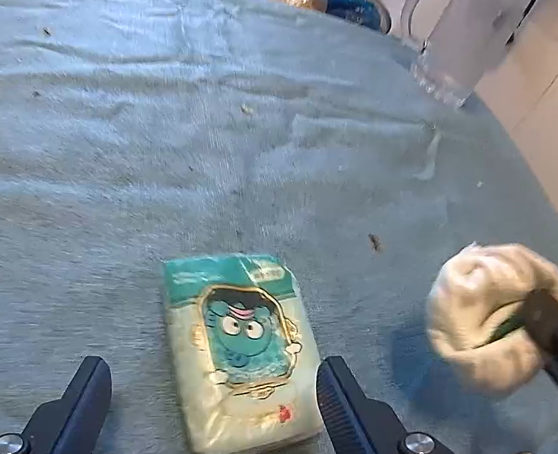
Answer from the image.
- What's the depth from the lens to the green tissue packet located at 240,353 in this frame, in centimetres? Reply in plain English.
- 13.5 cm or so.
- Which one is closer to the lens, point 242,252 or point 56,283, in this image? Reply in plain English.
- Point 56,283 is closest.
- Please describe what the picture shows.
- A gripper's two dark fingers are on either side of a small packet with a cartoon character on it, lying on a wrinkled cloth with a few other items around the edges.
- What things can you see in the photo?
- A tissue-style packet with a cartoon face, a rolled whitish cloth-like item, a clear container, gripper fingers and a blue cloth.
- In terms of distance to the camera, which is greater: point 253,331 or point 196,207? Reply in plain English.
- Probably point 196,207.
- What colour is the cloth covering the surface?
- The cloth is blue.
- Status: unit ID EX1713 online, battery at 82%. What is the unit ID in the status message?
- EX1713
